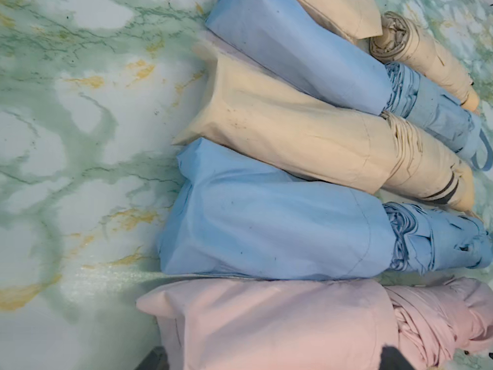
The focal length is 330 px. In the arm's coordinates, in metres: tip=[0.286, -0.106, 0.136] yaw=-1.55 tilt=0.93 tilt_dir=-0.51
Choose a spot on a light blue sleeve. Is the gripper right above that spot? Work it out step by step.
Light blue sleeve: pixel (260, 19)
Spot straight below the gripper: (175, 335)
Error right in the picture ≈ 0.043 m
Error up in the picture ≈ 0.183 m
Picture right, in the arm's axes = (cos(yaw), sin(yaw)) = (cos(-1.55), sin(-1.55)) = (0.021, -1.000)
Picture up, in the arm's axes = (-sin(yaw), cos(yaw)) = (1.000, 0.021)
Move = error right × picture right + error up × picture up = 0.043 × (0.021, -1.000) + 0.183 × (1.000, 0.021) = (0.184, -0.039) m
Goal = tip + move = (0.286, -0.106) + (0.184, -0.039) = (0.470, -0.145) m
Length of the move = √(0.184² + (-0.039)²) = 0.188 m
Lined up (within 0.02 m)? 0.188 ≥ 0.02, so no
